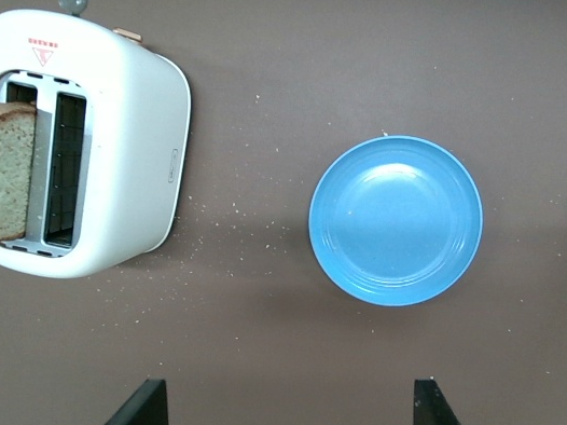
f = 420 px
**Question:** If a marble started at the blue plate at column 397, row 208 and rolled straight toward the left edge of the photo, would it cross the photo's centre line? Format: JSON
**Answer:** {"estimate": "yes"}

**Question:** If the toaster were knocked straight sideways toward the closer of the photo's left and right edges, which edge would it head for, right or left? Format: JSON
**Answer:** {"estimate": "left"}

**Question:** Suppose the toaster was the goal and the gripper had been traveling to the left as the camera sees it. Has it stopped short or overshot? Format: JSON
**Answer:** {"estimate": "stopped short"}

